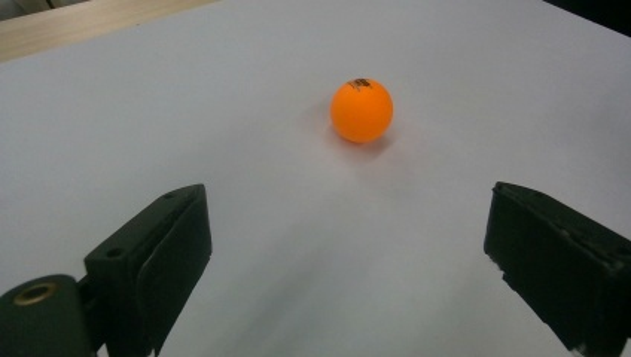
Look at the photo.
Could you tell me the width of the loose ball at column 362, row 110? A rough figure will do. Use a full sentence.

The width across the loose ball at column 362, row 110 works out to 4 cm.

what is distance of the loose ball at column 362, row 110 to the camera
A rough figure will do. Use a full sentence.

Seen from the camera, the loose ball at column 362, row 110 lies at a depth of 19 cm.

